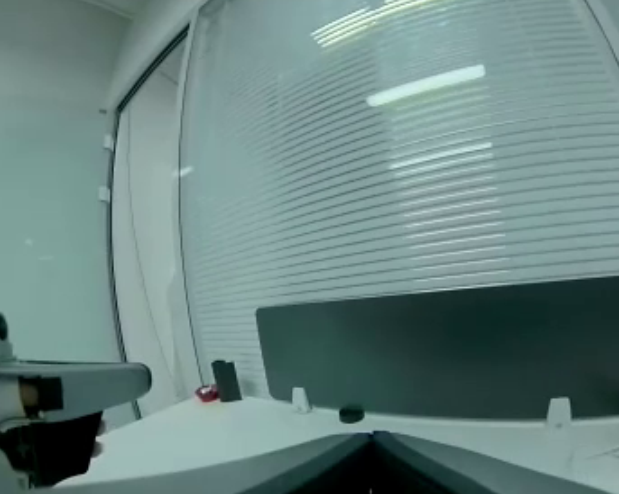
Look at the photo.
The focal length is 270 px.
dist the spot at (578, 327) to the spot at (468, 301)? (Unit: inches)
7.1 inches
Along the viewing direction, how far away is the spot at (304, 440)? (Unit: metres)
0.431 metres
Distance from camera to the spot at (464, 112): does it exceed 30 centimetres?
yes
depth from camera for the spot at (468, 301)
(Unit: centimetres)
37.7 centimetres
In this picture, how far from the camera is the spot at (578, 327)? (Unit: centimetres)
26.7 centimetres
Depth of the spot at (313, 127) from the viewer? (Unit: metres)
0.639 metres
